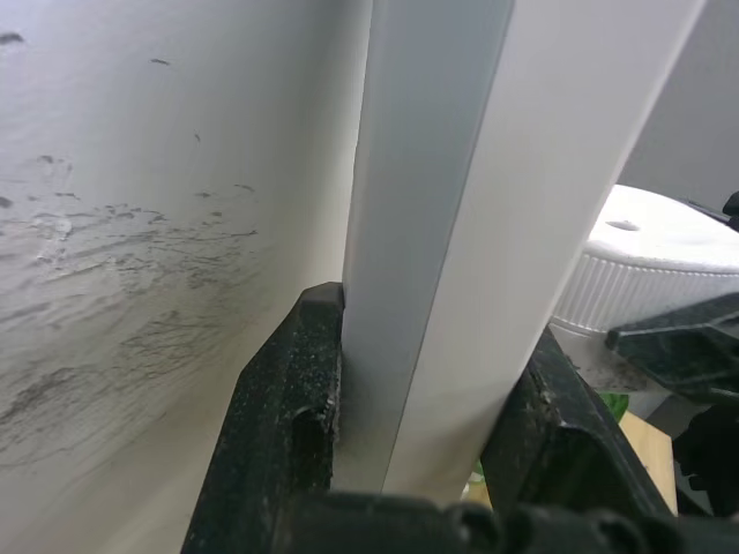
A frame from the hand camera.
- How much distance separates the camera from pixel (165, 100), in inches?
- 2.8 inches
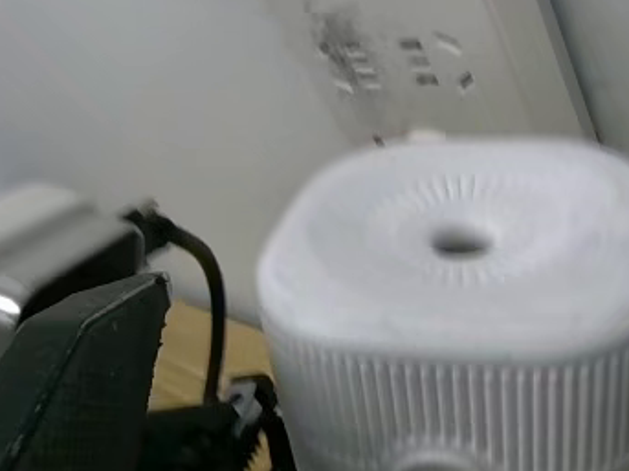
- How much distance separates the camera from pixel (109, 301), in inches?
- 3.5 inches
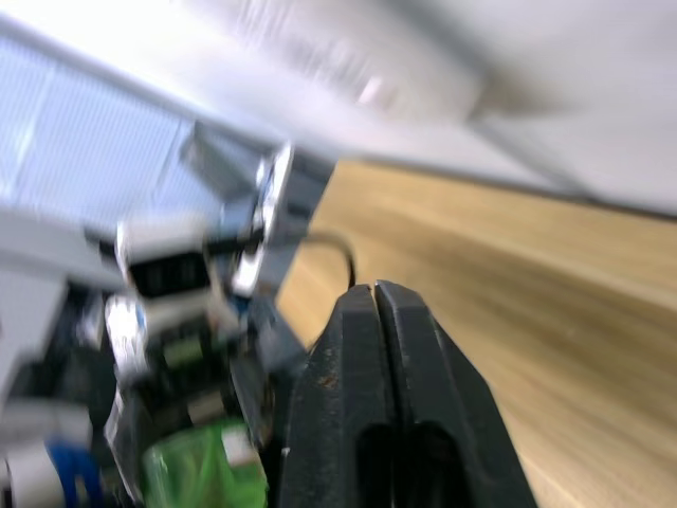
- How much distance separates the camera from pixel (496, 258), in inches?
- 14.7 inches
